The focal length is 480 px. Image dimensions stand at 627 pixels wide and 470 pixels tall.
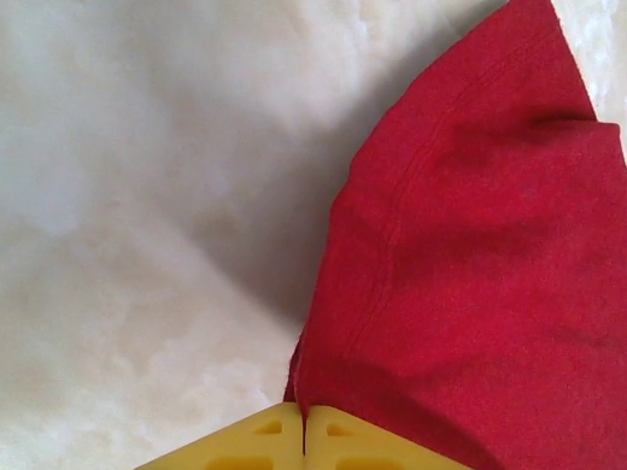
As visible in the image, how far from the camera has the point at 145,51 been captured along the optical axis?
0.13m

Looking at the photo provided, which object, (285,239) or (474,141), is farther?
(474,141)

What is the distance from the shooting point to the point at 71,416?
0.12 m

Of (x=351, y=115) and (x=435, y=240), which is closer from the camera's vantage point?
(x=351, y=115)

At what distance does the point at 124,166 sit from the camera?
12.5 cm

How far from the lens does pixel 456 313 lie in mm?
200

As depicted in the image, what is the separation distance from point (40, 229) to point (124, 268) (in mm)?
23

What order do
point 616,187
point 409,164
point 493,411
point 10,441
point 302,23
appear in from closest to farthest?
point 10,441 → point 302,23 → point 409,164 → point 493,411 → point 616,187

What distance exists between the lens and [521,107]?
21.2cm

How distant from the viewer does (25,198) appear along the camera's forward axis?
0.370 ft

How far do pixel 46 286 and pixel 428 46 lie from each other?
0.16 meters

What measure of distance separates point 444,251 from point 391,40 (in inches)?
3.27

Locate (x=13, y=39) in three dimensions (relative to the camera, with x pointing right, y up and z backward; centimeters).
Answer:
(-7.0, 4.6, -11.0)

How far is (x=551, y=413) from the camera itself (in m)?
0.25

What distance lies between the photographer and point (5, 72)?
4.31 inches

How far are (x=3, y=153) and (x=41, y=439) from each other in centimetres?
7.2

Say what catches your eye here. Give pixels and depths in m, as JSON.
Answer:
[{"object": "shirt", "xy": [490, 300], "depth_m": 0.211}, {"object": "pale tabletop", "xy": [81, 205], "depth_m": 0.120}]

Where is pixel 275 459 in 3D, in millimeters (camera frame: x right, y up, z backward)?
(-6, -33, -68)
